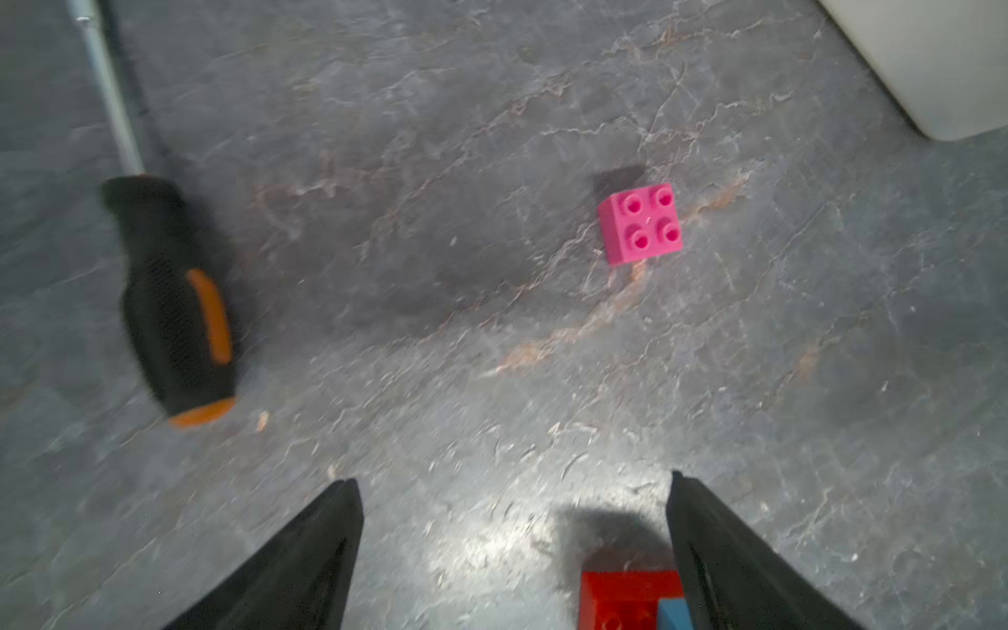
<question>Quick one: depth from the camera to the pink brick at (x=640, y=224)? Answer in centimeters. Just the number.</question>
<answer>14.9</answer>
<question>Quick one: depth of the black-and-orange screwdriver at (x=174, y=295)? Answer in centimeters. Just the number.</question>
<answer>11.0</answer>
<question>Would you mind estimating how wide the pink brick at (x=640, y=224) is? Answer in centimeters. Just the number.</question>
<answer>3.3</answer>
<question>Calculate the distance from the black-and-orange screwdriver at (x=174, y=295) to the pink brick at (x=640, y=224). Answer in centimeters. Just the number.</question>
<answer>16.8</answer>
